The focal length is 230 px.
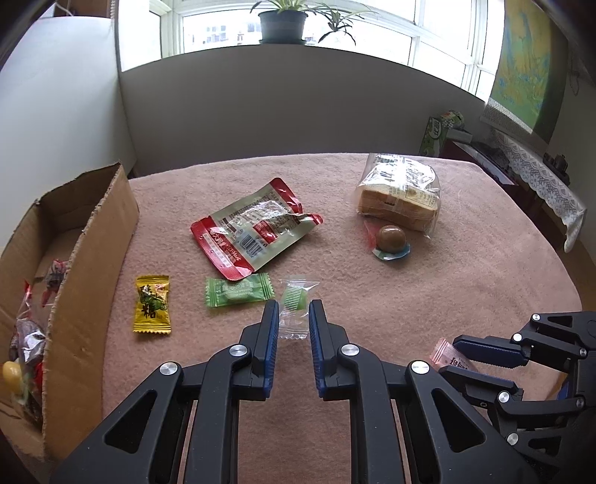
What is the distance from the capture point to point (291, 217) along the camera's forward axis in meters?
0.19

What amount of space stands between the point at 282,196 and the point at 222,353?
16.7 centimetres

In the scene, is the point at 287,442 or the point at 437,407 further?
the point at 287,442

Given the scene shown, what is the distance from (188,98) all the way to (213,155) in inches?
8.34

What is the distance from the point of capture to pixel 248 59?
18.63 inches

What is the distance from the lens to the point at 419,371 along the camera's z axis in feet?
0.20

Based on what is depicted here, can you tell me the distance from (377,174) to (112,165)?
0.27 meters

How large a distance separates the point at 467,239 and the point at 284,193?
21.4 centimetres

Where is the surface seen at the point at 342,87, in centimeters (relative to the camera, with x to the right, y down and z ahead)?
(15.7, -51.4, 59.3)

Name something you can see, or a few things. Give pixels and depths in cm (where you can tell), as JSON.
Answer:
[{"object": "red-edged pouch", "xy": [257, 233], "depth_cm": 18.2}, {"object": "bagged bread loaf", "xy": [400, 194], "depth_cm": 19.2}, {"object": "yellow candy", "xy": [152, 303], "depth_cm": 13.5}, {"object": "clear-wrapped green candy", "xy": [294, 298]}, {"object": "cloth", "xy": [466, 283], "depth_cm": 16.6}, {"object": "green packet", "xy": [238, 294], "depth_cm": 15.2}]

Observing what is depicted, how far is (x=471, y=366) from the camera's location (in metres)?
0.11

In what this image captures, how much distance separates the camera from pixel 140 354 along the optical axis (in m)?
0.11

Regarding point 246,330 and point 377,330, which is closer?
point 246,330

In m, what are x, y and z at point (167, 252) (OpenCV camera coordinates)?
(-0.110, 0.005, 0.177)

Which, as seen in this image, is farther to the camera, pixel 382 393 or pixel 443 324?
pixel 443 324

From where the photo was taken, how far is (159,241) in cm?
18.6

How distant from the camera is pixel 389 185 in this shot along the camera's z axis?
0.644 feet

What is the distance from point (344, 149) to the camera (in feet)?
2.52
